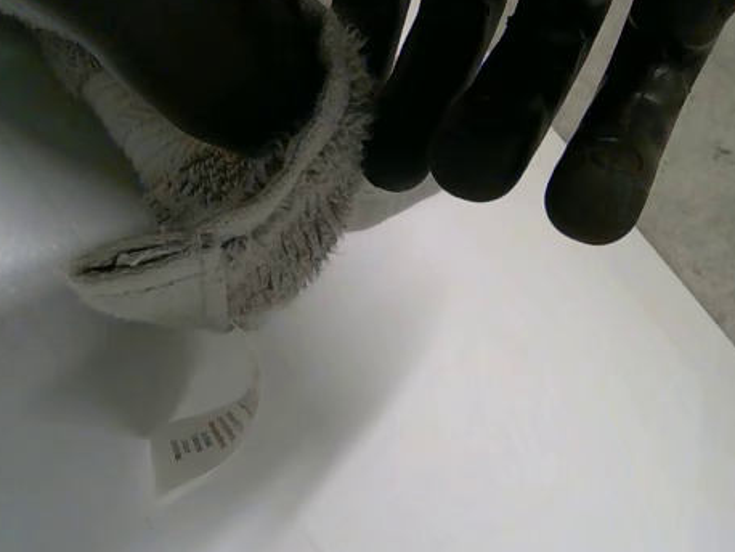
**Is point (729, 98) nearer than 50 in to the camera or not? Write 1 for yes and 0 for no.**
1

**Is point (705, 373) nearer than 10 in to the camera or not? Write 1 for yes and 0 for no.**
0

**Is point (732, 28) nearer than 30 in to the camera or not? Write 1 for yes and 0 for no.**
1

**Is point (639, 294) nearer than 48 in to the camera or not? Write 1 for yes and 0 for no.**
1

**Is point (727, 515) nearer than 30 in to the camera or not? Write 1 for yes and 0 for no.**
1

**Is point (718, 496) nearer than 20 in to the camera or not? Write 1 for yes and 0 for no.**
1

